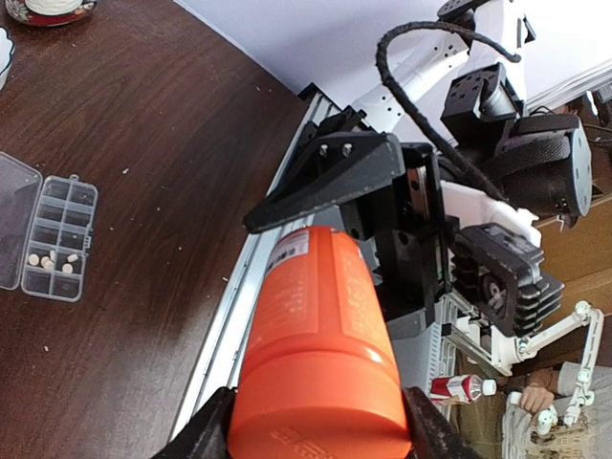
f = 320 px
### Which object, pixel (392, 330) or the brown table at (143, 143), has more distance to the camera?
the brown table at (143, 143)

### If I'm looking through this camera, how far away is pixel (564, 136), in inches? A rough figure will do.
6 in

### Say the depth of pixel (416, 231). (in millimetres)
171 mm

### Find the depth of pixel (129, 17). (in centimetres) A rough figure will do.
39 cm

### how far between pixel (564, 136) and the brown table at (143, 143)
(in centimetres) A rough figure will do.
44 cm

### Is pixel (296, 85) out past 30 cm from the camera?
yep

